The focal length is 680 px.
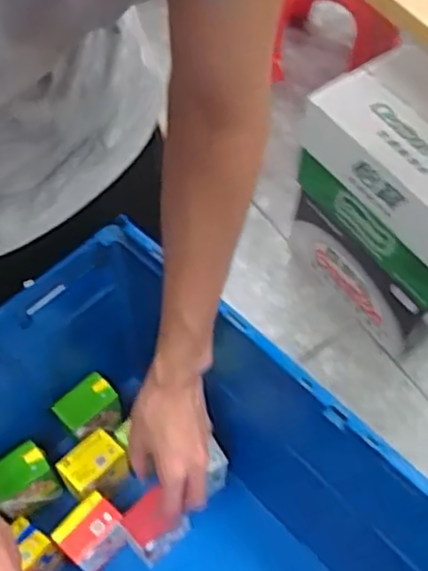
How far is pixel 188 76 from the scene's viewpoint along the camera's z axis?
44.0cm

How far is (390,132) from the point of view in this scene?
1100 millimetres

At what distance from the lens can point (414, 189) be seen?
1.05 meters

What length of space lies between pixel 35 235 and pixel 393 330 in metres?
0.81

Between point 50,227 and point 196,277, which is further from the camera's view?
point 50,227

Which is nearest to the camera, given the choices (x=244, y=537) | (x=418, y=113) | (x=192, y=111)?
(x=192, y=111)

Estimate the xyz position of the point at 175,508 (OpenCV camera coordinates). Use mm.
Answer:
(-36, 206, 637)

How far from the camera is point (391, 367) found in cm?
138.6

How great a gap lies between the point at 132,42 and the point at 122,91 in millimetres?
47

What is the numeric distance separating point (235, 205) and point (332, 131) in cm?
71.4

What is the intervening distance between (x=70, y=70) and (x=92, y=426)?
398 mm

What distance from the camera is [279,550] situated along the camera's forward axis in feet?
2.70

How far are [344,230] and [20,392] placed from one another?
71.7 cm

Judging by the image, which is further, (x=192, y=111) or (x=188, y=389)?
(x=188, y=389)

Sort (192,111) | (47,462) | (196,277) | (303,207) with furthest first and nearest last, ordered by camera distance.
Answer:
(303,207) → (47,462) → (196,277) → (192,111)

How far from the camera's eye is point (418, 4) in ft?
2.91

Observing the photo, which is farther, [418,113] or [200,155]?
[418,113]

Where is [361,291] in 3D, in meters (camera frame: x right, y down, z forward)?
(0.296, 0.011, 1.350)

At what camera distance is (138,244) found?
27.23 inches

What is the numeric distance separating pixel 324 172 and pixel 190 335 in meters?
0.72

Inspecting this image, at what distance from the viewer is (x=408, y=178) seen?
1.06 m

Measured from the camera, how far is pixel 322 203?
1.24 metres

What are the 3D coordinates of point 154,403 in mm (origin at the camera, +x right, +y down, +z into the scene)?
(-51, 103, 600)
